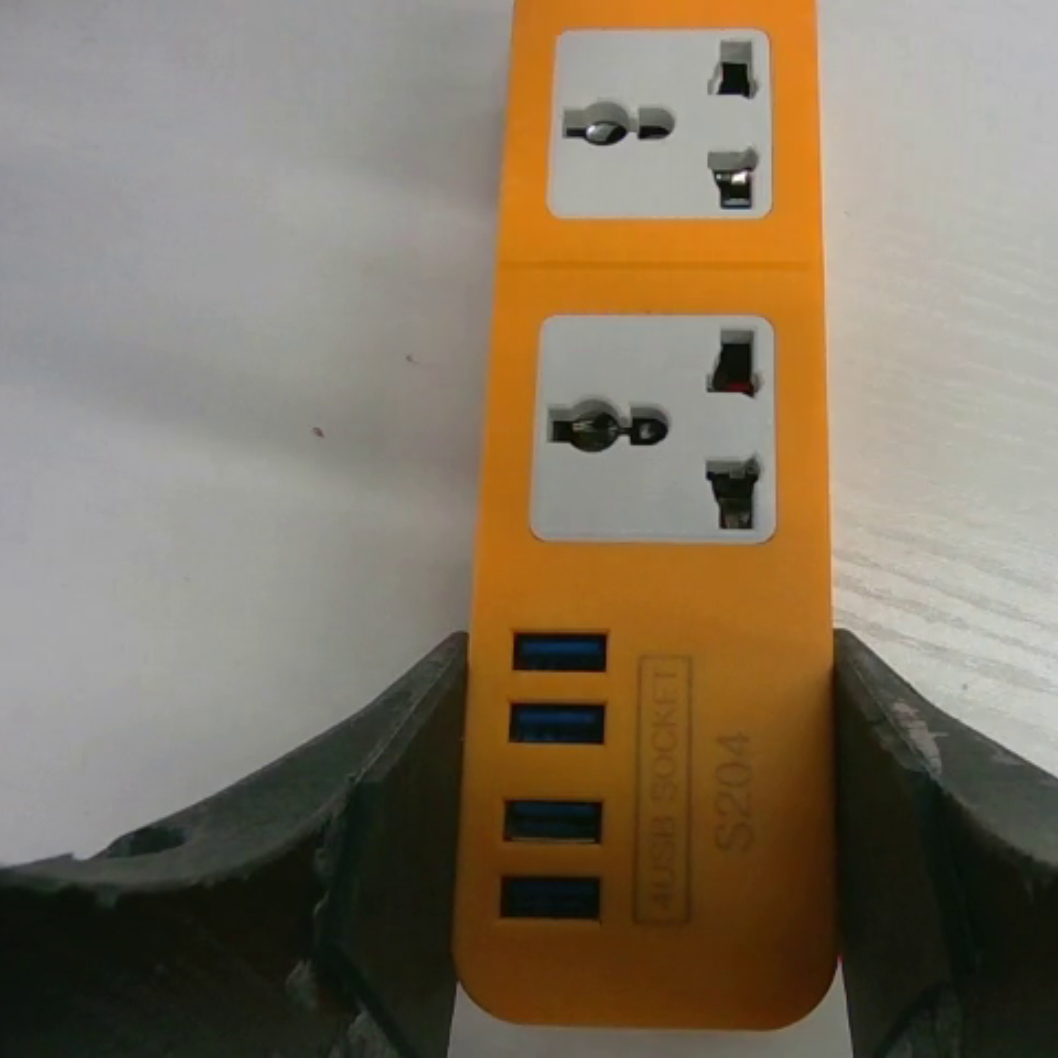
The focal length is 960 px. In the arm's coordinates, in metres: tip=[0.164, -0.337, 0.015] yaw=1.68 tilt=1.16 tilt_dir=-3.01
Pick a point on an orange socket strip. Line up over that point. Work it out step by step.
Orange socket strip: at (646, 887)
Going straight down, the gripper lands at: (653, 651)
Error right in the picture: about 0.000 m
Error up in the picture: about -0.033 m
Picture right, in the arm's axes = (cos(yaw), sin(yaw)) = (cos(1.68), sin(1.68)) = (-0.109, 0.994)
Picture up, in the arm's axes = (-sin(yaw), cos(yaw)) = (-0.994, -0.109)
Move = error right * picture right + error up * picture up = 0.000 * (-0.109, 0.994) + (-0.033) * (-0.994, -0.109) = (0.033, 0.004) m
Target = tip + move = (0.164, -0.337) + (0.033, 0.004) = (0.197, -0.333) m
Distance to move = sqrt(0.033^2 + 0.004^2) = 0.033 m
Lined up already (within 0.02 m)? 0.033 >= 0.02, so no
